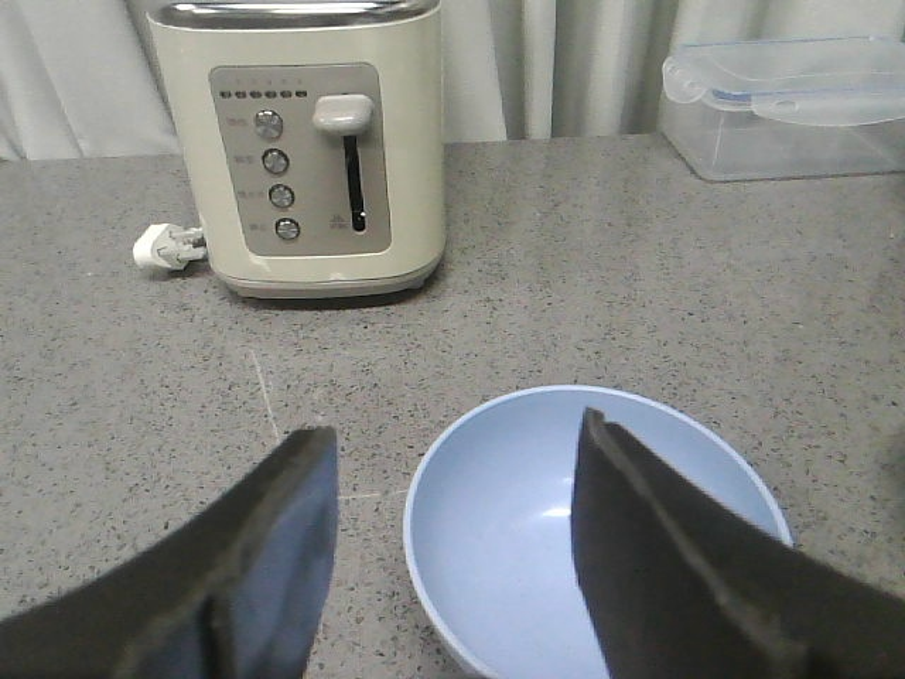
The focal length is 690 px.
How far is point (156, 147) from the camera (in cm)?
62.9
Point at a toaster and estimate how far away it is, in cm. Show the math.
Location: (306, 105)
Edge pixels: (185, 152), (442, 145)
Size in the image = sqrt((442 - 185)^2 + (152 - 145)^2) = 257 px
Actual size ≈ 13.9 cm
Distance = focal length * actual size / size in the image = 690 * 13.9 / 257 = 37.3 cm
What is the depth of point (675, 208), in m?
0.536
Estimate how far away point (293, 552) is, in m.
0.091
